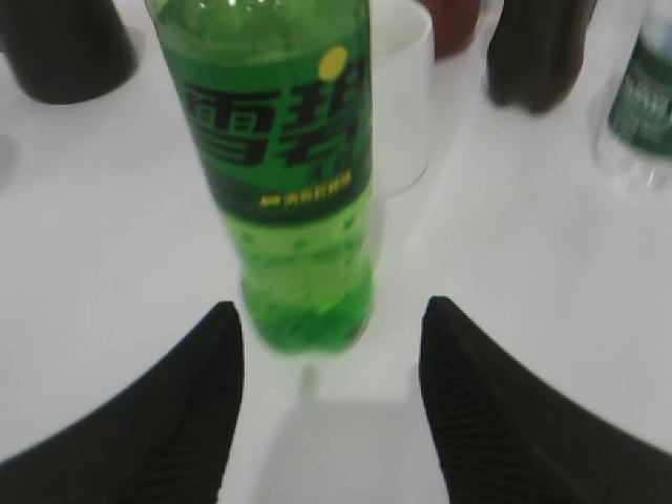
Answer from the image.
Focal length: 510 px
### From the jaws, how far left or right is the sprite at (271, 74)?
left by 14 millimetres

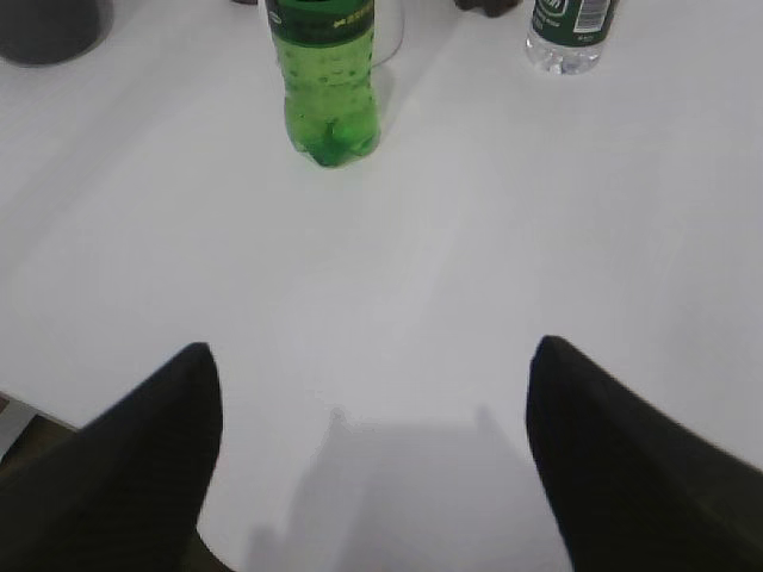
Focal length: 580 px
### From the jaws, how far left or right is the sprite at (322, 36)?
left by 24 millimetres

